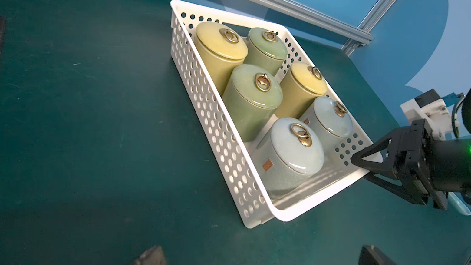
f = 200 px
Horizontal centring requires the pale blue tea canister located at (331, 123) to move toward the left.
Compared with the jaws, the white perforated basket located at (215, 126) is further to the left in the image.
